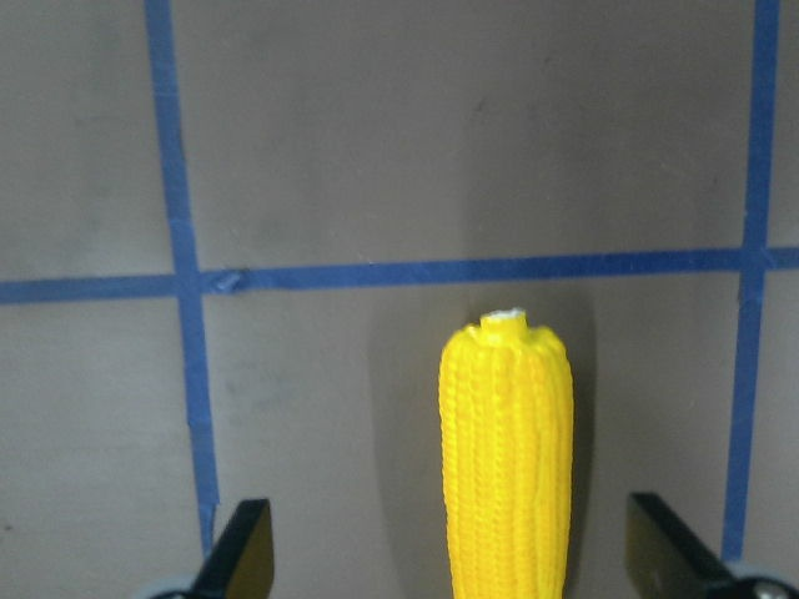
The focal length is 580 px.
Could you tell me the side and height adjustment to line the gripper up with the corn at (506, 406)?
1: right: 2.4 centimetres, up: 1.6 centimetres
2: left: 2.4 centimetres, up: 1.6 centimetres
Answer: 1
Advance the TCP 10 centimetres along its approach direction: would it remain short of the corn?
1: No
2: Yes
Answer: 1
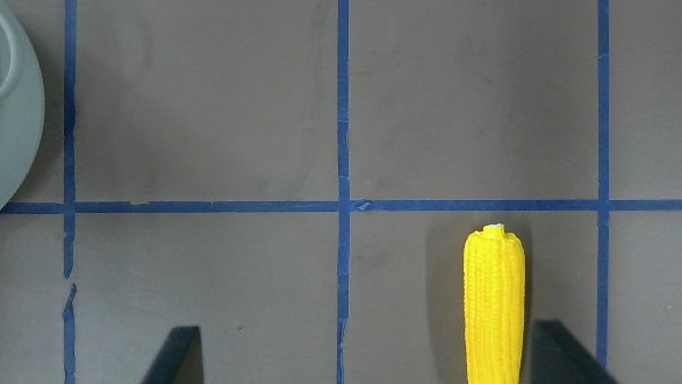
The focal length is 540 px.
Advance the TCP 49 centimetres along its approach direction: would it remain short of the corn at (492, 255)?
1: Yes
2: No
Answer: 2
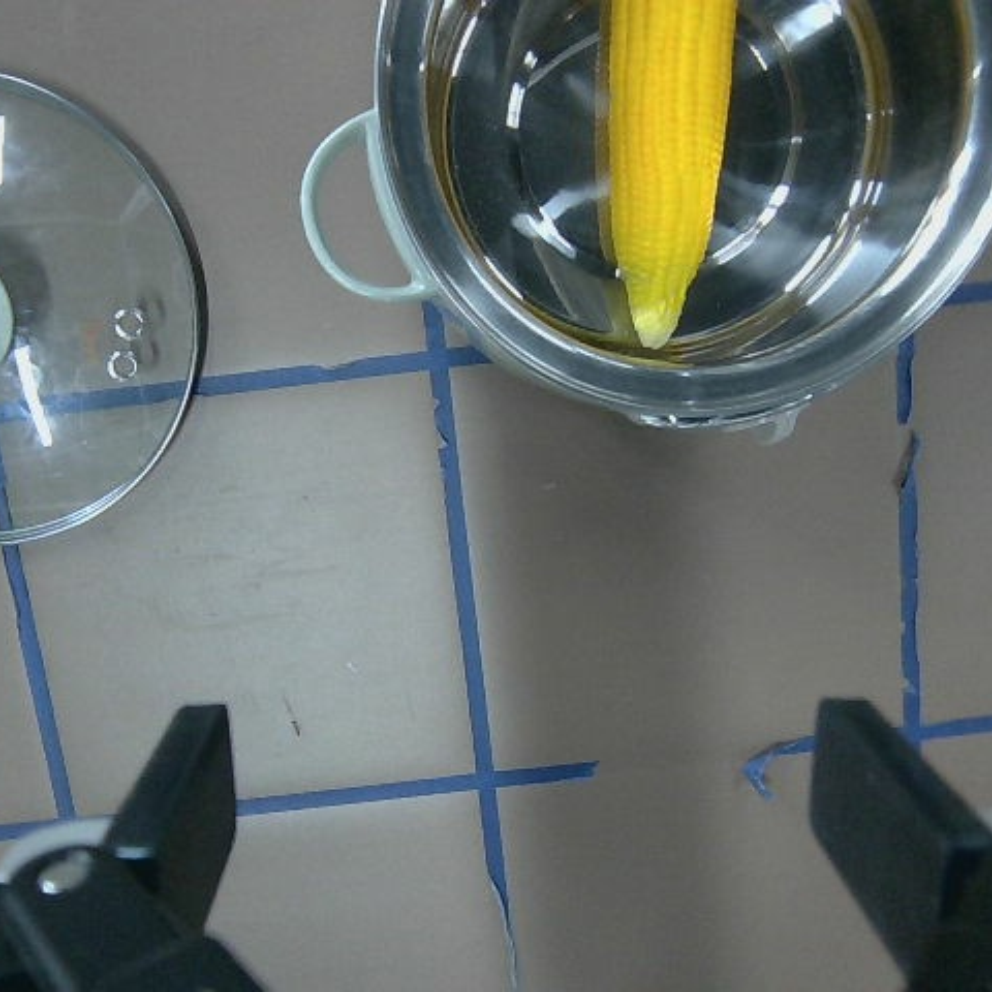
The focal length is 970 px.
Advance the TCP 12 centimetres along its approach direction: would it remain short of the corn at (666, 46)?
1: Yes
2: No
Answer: 1
